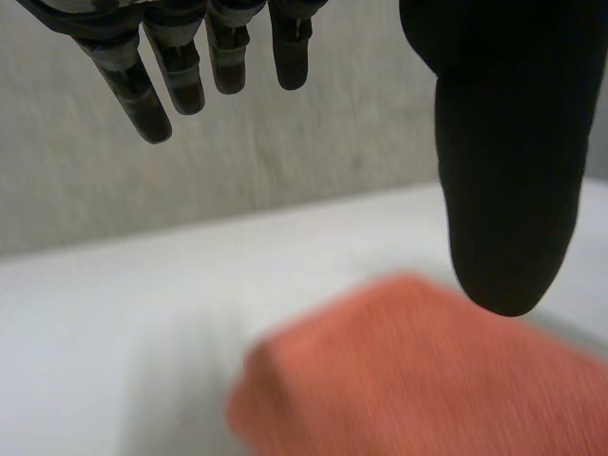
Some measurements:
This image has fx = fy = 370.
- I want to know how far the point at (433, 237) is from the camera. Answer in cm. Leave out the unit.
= 54.6
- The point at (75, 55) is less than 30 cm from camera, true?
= No.
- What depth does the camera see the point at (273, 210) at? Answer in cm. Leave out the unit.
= 72.5
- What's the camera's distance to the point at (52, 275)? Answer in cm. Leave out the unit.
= 52.5
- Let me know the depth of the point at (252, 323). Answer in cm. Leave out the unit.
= 37.1
